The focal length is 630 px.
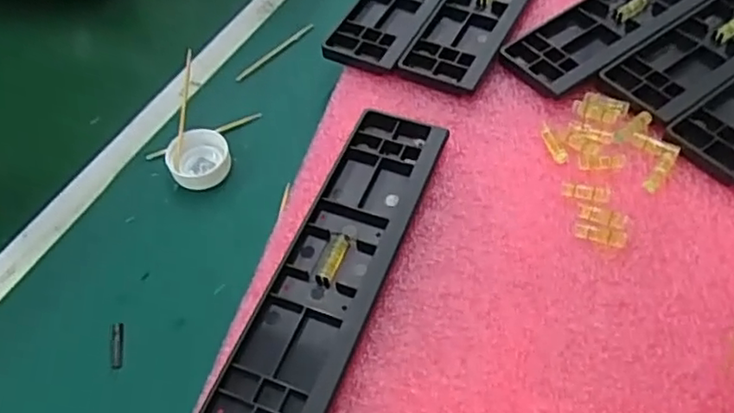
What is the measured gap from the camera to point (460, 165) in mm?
291

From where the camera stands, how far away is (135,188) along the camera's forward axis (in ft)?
1.047

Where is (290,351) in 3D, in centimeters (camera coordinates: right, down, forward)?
(-2.9, 5.5, 23.9)

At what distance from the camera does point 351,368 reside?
238 mm

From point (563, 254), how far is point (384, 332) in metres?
0.081

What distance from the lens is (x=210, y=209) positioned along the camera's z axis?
314 millimetres

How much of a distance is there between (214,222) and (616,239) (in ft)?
0.602

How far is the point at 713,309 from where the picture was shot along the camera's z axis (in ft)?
0.795

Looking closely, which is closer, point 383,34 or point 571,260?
point 571,260

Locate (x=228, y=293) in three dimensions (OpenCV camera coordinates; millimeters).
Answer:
(-62, 39, 282)

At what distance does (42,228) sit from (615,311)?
26.9cm

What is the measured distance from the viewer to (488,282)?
0.836ft

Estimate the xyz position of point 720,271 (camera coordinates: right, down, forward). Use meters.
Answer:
(0.140, 0.026, 0.251)

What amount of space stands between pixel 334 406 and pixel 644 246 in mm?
141

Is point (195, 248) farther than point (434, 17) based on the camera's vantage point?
No

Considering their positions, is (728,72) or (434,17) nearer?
(728,72)

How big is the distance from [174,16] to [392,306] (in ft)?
0.990

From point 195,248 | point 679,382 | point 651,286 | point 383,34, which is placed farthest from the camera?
point 383,34

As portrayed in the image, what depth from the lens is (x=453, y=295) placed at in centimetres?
25.3

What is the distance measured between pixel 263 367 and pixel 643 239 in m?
0.162

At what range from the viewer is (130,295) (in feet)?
0.940

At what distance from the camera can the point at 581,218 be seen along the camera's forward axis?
266 millimetres

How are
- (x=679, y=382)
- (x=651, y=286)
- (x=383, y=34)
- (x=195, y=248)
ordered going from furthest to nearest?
(x=383, y=34)
(x=195, y=248)
(x=651, y=286)
(x=679, y=382)
